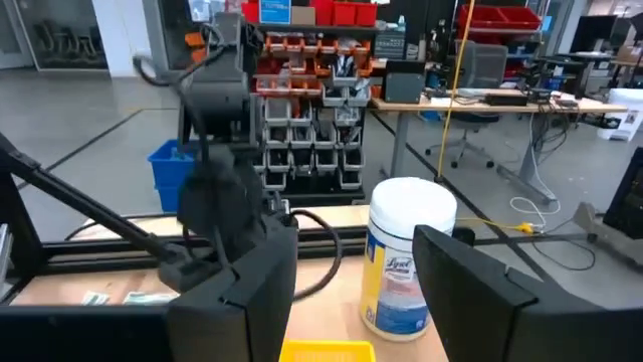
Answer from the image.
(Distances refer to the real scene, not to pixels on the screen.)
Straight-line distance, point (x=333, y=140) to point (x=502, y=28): 11.1 feet.
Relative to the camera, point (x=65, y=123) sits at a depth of 12.4 feet.
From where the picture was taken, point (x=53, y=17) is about 16.5 feet away.
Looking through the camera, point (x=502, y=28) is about 14.3 feet away.
